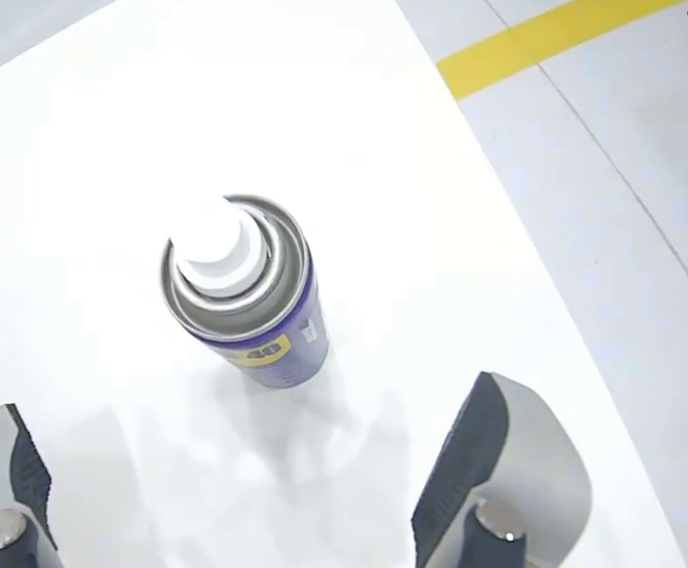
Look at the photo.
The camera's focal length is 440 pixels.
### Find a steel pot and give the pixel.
can't see any steel pot

